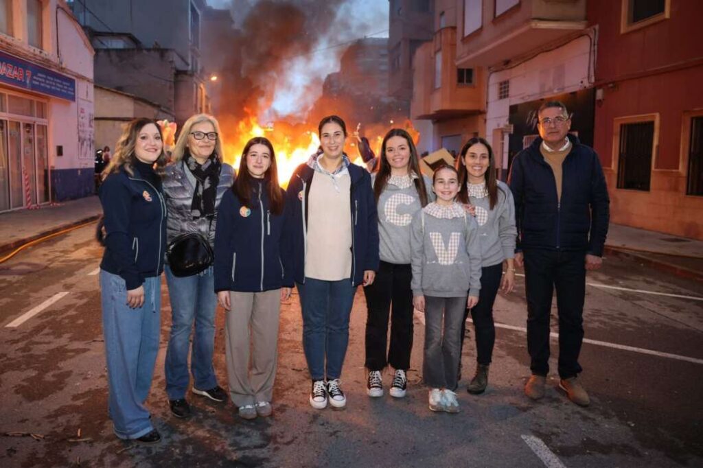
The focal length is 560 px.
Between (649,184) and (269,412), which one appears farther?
(649,184)

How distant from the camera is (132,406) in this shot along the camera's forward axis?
11.9ft

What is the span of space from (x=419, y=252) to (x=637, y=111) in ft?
40.7

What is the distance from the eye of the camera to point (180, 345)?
160 inches

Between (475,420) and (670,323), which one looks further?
(670,323)

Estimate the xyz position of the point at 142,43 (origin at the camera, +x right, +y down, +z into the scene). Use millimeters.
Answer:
(-16135, -14704, 42969)

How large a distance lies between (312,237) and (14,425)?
240cm

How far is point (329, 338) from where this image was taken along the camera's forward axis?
4320mm

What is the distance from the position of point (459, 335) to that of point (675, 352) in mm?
2681

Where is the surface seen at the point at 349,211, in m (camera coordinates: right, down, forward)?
(-0.01, -0.17, 4.16)

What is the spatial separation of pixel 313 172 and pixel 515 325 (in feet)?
11.2

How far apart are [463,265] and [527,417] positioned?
118cm

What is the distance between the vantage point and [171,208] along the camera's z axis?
153 inches

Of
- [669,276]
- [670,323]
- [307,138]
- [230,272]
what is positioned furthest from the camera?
[307,138]

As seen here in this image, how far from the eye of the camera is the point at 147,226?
3.55m

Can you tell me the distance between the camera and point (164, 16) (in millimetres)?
42469

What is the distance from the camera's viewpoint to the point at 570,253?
4410 mm

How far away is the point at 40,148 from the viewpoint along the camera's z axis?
60.1ft

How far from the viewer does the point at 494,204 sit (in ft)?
14.4

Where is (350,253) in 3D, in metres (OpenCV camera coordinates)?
(-0.01, 0.15, 4.20)

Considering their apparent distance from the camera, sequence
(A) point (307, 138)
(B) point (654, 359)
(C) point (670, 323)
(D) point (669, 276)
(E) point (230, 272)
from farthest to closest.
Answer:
(A) point (307, 138)
(D) point (669, 276)
(C) point (670, 323)
(B) point (654, 359)
(E) point (230, 272)

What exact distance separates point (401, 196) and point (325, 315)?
1.09m

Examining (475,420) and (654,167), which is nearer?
(475,420)
